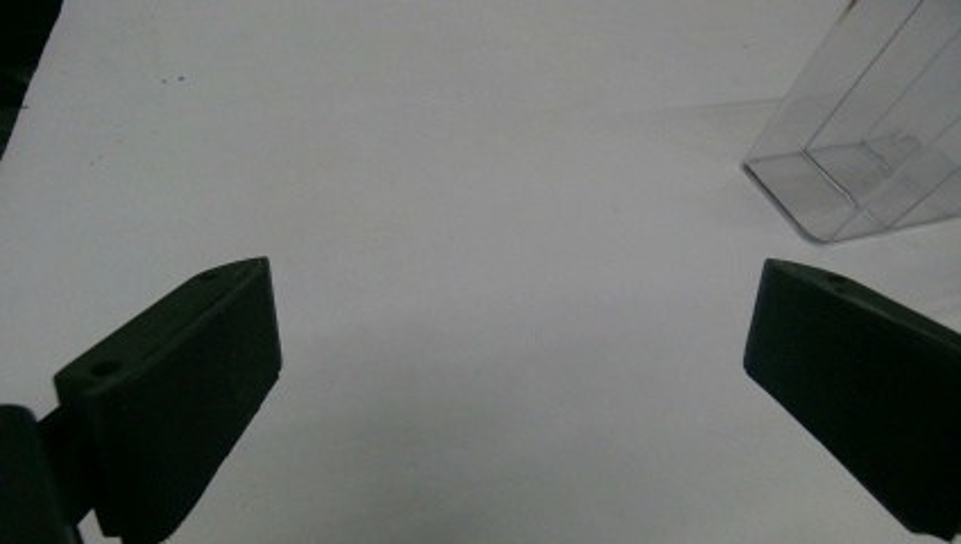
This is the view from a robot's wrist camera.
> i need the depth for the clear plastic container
approx. 191 mm
